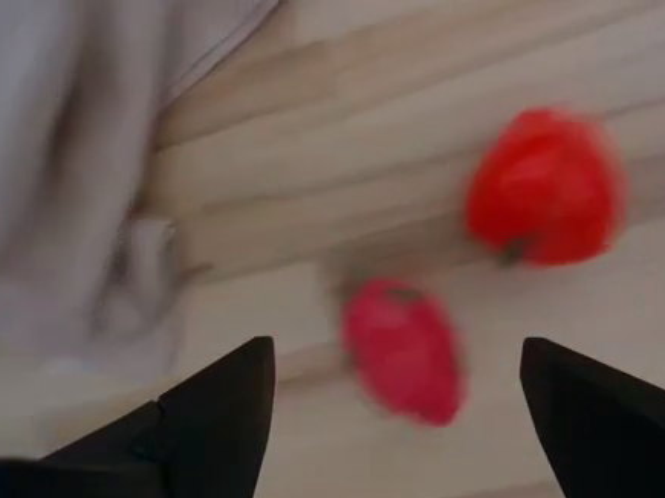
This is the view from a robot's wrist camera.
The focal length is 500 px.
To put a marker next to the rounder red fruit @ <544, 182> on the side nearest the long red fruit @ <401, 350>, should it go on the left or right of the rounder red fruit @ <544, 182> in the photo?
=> left
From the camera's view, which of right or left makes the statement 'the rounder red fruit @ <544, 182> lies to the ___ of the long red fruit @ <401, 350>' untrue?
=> left
